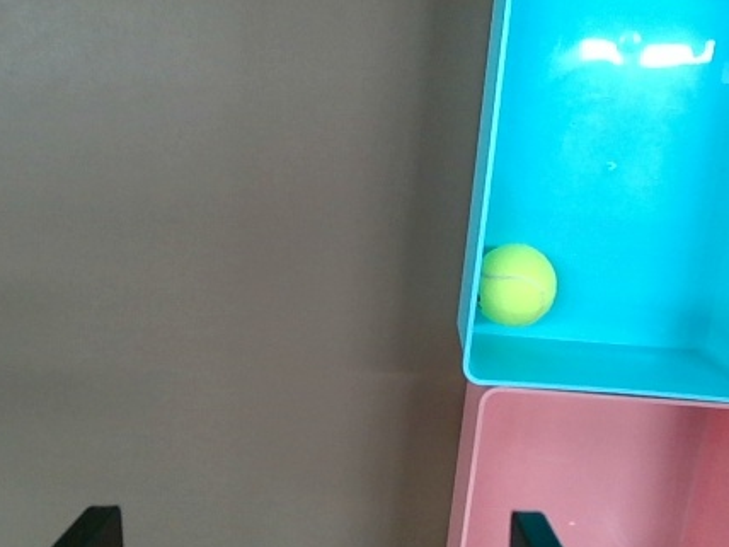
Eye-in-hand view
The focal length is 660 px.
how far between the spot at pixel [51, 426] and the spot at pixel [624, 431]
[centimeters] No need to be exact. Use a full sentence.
From the spot at pixel [51, 426] to the spot at pixel [624, 431] it is 52cm.
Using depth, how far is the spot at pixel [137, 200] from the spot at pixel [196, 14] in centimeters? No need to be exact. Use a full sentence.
The distance of the spot at pixel [137, 200] from the spot at pixel [196, 14] is about 16cm.
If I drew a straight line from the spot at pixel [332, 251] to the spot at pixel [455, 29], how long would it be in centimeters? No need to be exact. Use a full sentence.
In the real scene, the spot at pixel [332, 251] and the spot at pixel [455, 29] are separated by 20cm, point to point.
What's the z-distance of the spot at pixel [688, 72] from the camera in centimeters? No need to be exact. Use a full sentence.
The spot at pixel [688, 72] is at a depth of 53cm.
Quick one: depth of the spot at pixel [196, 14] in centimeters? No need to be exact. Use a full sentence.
By my estimate, the spot at pixel [196, 14] is 52cm from the camera.
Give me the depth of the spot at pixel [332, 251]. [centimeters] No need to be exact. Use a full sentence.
In camera coordinates, the spot at pixel [332, 251] has a depth of 56cm.
